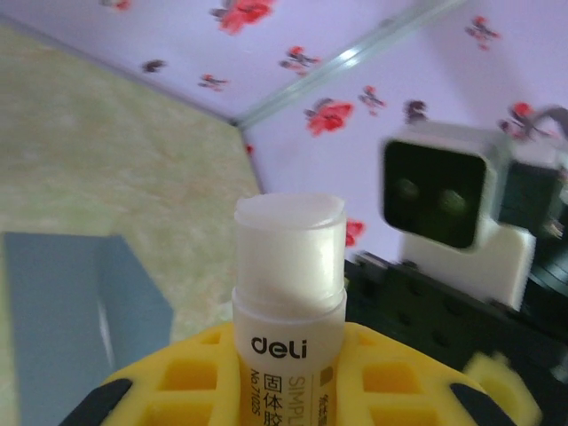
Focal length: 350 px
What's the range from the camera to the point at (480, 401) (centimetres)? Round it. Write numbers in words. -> Six centimetres
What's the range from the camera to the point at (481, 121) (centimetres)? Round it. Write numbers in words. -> Seventy centimetres
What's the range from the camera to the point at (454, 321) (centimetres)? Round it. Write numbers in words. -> Fourteen centimetres
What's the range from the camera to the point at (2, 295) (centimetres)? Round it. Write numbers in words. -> Thirty-one centimetres
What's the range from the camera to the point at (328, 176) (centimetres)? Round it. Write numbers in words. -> Eighty-three centimetres
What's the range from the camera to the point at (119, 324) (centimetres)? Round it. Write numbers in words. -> Thirty-nine centimetres
